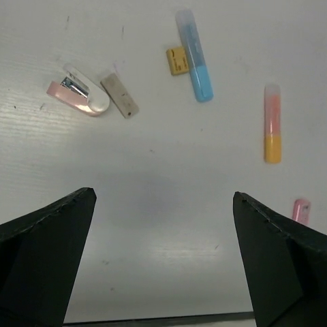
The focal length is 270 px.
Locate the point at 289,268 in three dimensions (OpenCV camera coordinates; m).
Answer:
(0.037, 0.030, 0.076)

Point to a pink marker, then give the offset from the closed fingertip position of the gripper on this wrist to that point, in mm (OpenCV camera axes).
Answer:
(300, 210), offset (230, 60, 288)

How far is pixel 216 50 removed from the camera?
371 millimetres

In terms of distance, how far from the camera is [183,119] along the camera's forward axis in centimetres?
36.7

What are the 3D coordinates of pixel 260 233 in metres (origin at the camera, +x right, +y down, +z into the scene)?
(0.037, 0.027, 0.101)

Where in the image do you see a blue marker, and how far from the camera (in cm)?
(195, 57), 35.0 cm

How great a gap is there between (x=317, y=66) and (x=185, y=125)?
9.80 inches

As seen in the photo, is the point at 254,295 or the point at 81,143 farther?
the point at 81,143

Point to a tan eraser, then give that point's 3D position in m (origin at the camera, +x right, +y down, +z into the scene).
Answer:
(175, 61), at (0.015, -0.131, 0.344)

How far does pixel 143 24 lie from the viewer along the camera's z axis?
0.339 m

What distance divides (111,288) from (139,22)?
350 mm

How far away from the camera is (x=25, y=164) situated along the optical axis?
1.039ft

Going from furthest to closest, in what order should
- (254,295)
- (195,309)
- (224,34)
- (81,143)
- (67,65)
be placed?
(195,309) → (224,34) → (81,143) → (67,65) → (254,295)

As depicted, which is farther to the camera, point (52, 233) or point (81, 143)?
point (81, 143)

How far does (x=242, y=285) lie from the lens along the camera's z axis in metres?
0.424

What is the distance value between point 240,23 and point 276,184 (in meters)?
0.249

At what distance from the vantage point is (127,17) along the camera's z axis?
0.333m

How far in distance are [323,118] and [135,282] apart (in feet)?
1.301

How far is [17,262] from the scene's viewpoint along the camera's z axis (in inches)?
3.12

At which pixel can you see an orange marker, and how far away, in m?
(272, 124), 0.393 m

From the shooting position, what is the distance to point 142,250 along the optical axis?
1.211 ft
